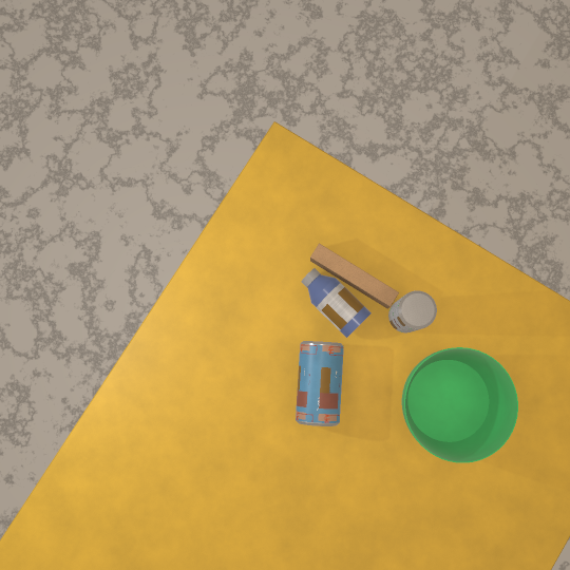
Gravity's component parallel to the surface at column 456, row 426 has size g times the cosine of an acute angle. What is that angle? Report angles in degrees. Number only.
90
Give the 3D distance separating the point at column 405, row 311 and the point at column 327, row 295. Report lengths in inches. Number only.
5.4
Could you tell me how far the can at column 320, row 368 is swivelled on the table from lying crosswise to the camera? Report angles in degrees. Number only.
86
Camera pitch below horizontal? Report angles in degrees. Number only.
83
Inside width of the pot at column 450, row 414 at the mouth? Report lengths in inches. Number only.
6.2
